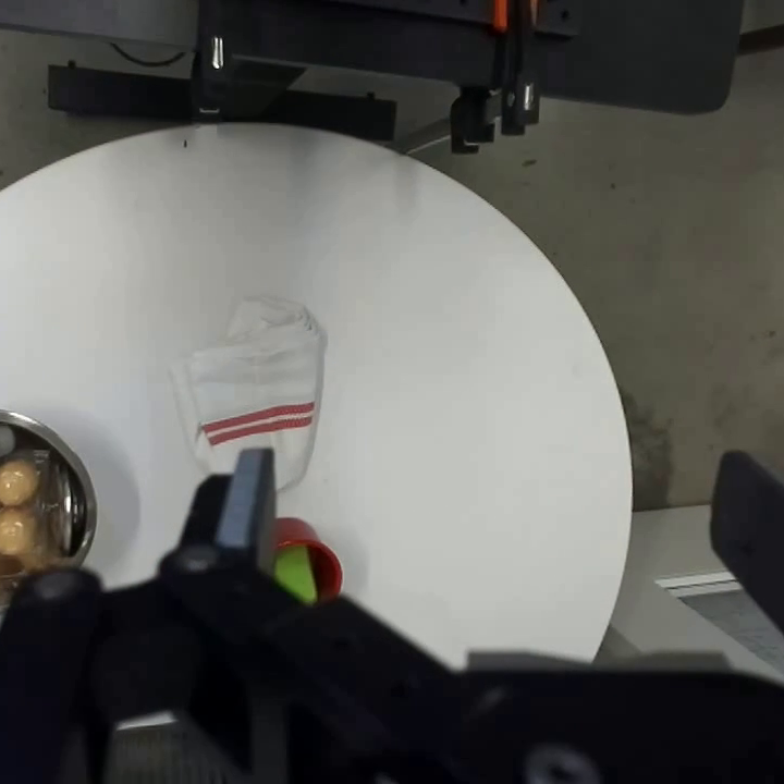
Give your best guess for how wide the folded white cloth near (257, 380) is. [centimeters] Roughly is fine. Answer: 16 cm
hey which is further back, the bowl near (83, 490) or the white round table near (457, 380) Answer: the white round table
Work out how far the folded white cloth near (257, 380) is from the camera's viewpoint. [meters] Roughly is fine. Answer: 0.85 m
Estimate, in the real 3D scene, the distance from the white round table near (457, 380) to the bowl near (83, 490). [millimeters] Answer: 416 mm
